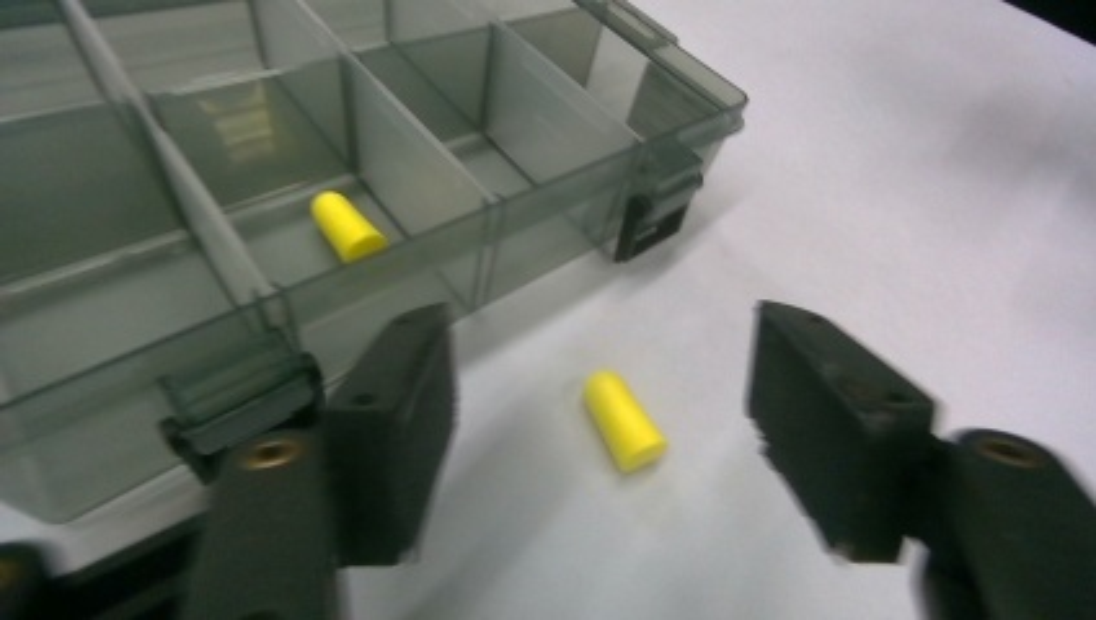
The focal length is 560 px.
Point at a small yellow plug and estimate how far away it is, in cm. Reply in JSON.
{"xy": [624, 419], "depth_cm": 13.2}
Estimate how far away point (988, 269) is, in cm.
21.2
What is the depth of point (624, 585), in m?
0.120
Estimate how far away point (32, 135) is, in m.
0.111
